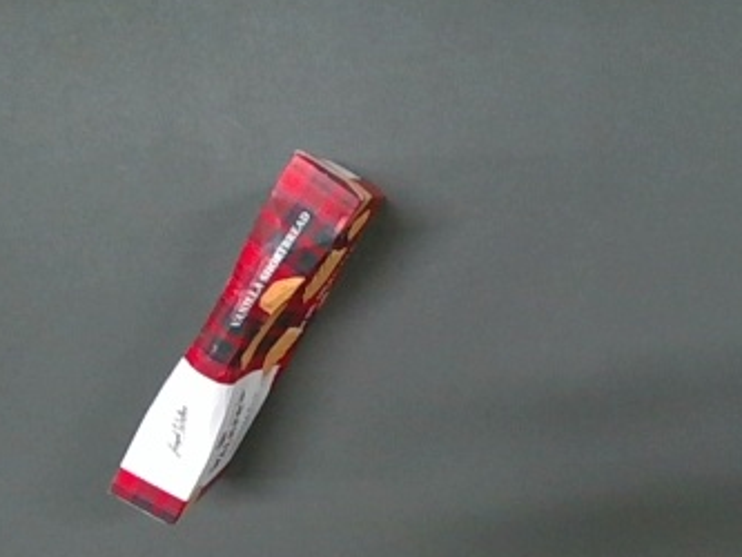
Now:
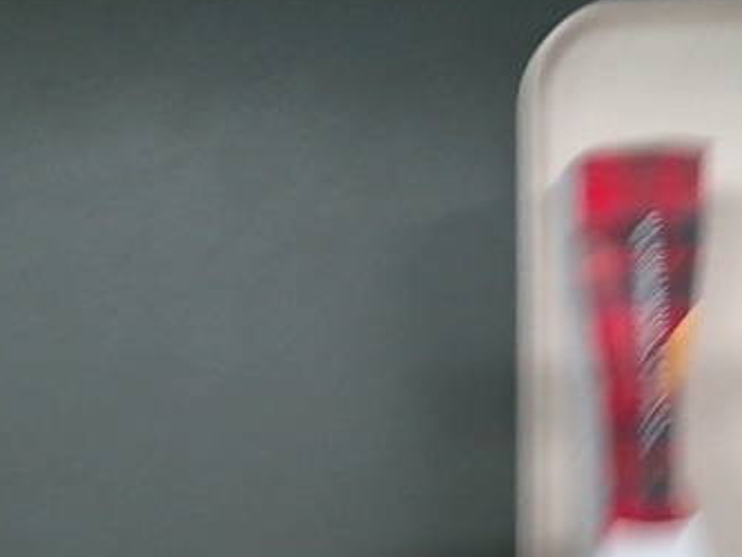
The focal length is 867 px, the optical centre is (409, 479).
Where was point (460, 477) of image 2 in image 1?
out of view
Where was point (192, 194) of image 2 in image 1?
out of view
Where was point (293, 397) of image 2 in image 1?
[649, 79]
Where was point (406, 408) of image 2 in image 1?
[737, 81]
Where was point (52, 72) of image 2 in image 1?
out of view
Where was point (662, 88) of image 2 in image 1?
out of view
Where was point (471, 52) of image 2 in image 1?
out of view
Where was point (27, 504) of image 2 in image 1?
[436, 187]
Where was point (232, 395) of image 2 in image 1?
[602, 81]
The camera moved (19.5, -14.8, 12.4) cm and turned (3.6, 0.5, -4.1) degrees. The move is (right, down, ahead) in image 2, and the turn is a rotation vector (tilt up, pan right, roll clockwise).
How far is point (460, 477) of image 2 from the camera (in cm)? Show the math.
In image 1: out of view, so can't triangulate
Depth by eye ≈ 37.9 cm
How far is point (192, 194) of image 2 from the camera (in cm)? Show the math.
In image 1: out of view, so can't triangulate
Depth by eye ≈ 35.4 cm
